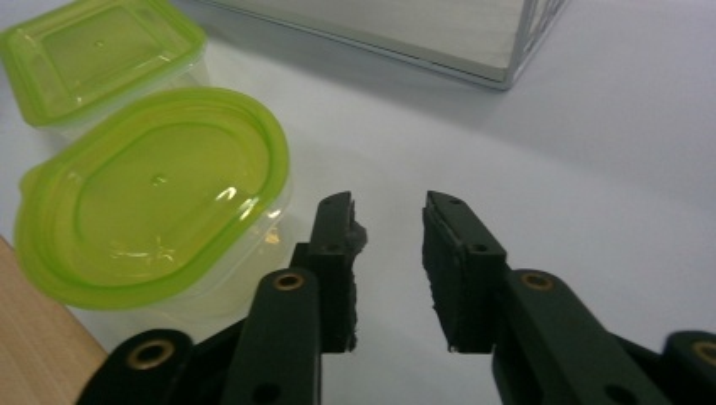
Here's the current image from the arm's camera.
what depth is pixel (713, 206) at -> 17.2 centimeters
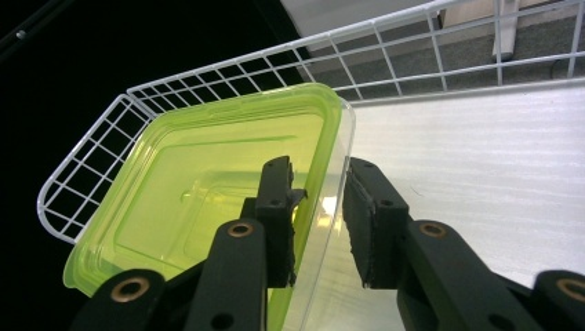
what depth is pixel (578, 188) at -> 10.7 centimeters
